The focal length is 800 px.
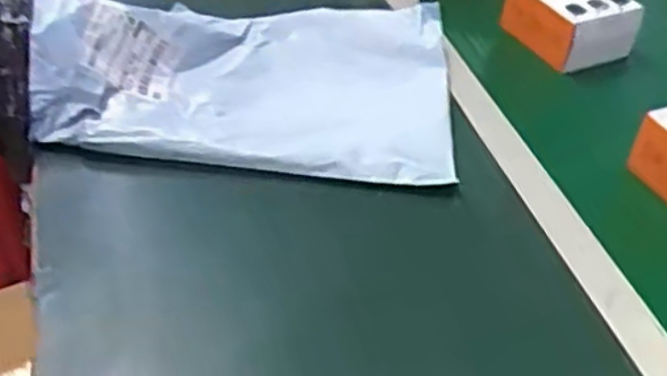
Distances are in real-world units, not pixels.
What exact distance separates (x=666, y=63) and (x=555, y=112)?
145mm

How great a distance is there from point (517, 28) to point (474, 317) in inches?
15.47

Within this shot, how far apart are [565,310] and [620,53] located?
0.36 m

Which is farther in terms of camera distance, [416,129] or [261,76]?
[261,76]

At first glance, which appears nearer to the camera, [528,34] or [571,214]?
[571,214]

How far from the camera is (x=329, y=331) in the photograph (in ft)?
1.99

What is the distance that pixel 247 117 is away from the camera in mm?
706

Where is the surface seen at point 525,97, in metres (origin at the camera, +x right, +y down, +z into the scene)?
(0.225, -0.106, 0.935)

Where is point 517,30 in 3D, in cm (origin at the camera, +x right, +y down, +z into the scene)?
(20.3, -17.4, 88.1)

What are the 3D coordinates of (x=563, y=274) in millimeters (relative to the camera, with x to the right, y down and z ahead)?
(182, 68, 633)

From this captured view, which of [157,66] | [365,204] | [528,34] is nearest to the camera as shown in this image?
[365,204]

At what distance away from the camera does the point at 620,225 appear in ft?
3.21

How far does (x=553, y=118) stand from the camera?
3.082 ft

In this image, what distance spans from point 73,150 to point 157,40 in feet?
0.45

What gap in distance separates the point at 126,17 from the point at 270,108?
149 mm

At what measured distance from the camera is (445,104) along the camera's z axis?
744 mm

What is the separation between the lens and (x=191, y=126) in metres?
0.70

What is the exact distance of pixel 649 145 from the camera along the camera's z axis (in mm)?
699

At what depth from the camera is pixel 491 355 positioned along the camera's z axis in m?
0.60

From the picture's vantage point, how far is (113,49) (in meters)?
0.73

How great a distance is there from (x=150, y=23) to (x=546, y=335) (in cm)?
44.6

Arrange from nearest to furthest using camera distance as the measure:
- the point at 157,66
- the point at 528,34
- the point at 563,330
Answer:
the point at 563,330 < the point at 157,66 < the point at 528,34

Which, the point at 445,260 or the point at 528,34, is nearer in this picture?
the point at 445,260
